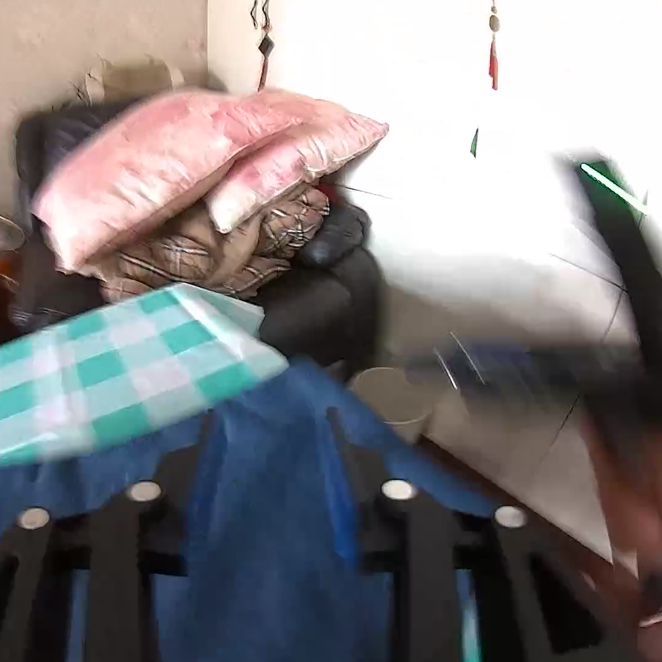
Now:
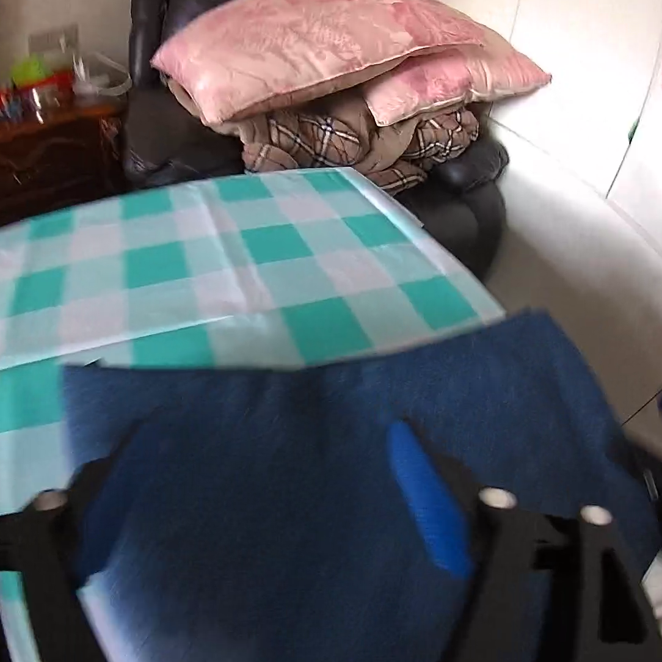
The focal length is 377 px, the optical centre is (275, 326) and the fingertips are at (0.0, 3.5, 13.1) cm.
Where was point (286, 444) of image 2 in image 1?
[55, 504]
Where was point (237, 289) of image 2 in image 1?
[64, 410]
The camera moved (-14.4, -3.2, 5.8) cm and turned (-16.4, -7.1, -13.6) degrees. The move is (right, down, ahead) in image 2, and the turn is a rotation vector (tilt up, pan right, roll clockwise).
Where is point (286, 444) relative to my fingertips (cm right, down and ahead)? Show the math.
Match in image 1: (55, 504)
Lens distortion: too large to triangulate
Depth ≈ 18.5 cm
Right of the camera ≈ 0.6 cm
Down from the camera ≈ 6.0 cm
Offset = (right, down, depth) - fingertips = (0.6, 6.0, 18.5) - (0.0, 3.5, 13.1) = (0.6, 2.5, 5.4) cm
Is that point where the fingertips would close? no
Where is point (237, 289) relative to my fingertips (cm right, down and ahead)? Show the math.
Match in image 1: (64, 410)
Lens distortion: too large to triangulate
Depth ≈ 30.8 cm
Right of the camera = (x - centre x) × depth / focal length = (237 - 275) × 30.8 / 377 = -3.1 cm
Down from the camera = (y - centre y) × depth / focal length = (289 - 326) × 30.8 / 377 = -3.0 cm
Offset = (right, down, depth) - fingertips = (-3.1, -3.0, 30.8) - (0.0, 3.5, 13.1) = (-3.1, -6.5, 17.7) cm
Is that point where the fingertips would close? no
